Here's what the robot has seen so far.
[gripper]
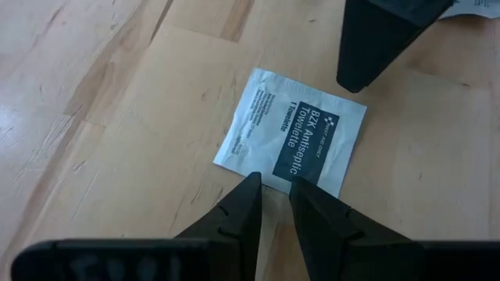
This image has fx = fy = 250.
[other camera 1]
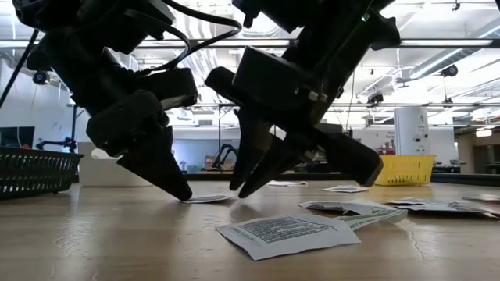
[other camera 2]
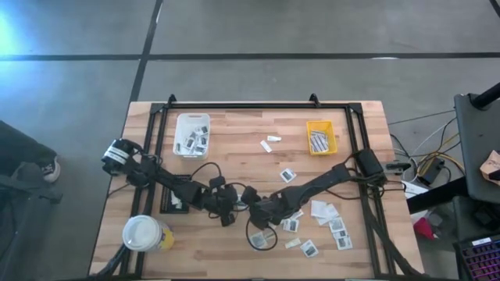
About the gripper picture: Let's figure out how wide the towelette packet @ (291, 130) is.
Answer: 52 millimetres
